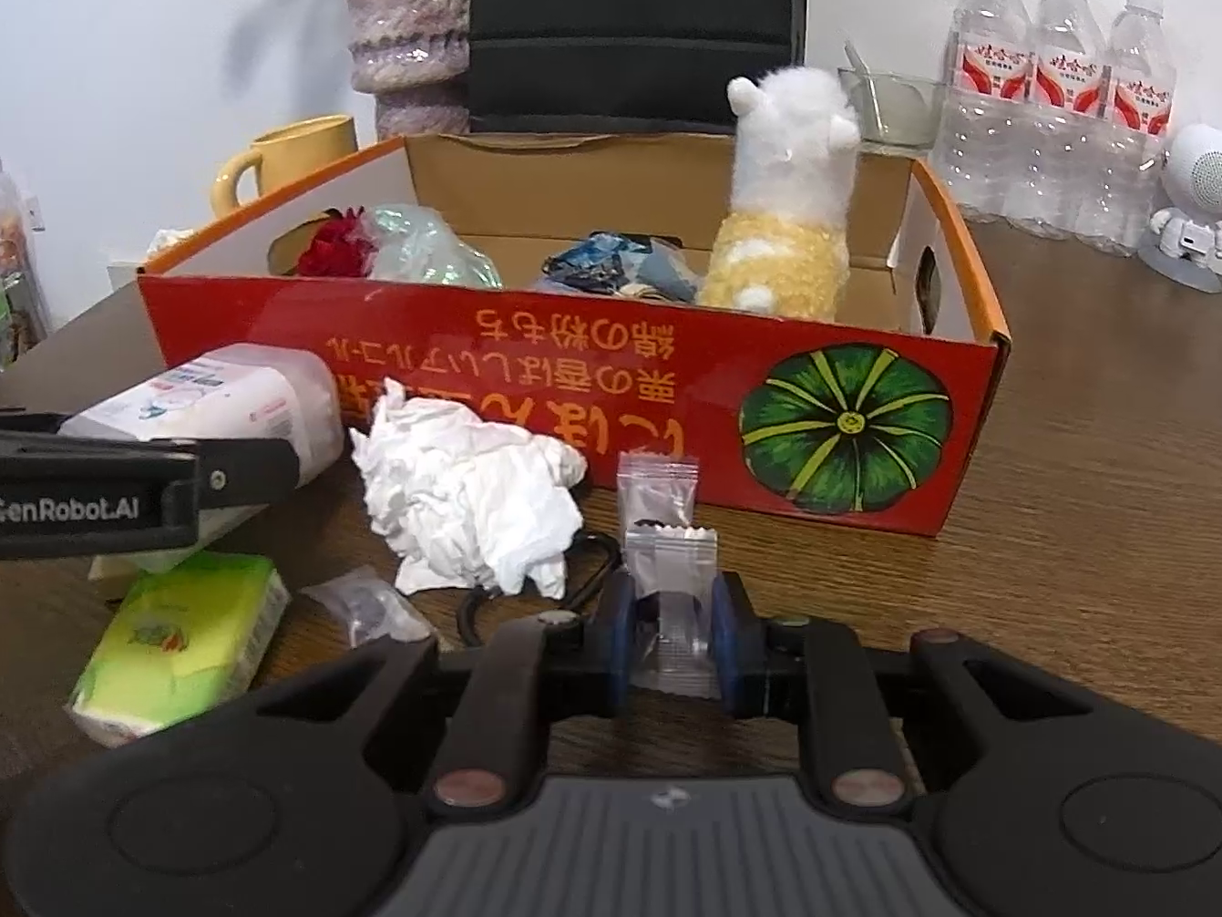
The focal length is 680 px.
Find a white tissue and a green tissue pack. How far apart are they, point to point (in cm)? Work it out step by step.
White tissue: at (470, 497), depth: about 18.2 cm
Green tissue pack: at (192, 629), depth: about 14.2 cm
Difference in the image plane: about 8.0 cm
Depth difference = 18.2 - 14.2 = 4.0 cm
Distance = sqrt(difference in the image plane^2 + depth difference^2) = sqrt(8.0^2 + 4.0^2) = 8.9 cm
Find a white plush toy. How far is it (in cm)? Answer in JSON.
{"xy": [779, 254], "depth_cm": 24.7}
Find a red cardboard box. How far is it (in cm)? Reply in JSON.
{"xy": [850, 423], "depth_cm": 18.6}
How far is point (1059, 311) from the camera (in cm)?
36.5
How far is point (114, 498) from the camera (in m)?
0.105
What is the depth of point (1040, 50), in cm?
40.4
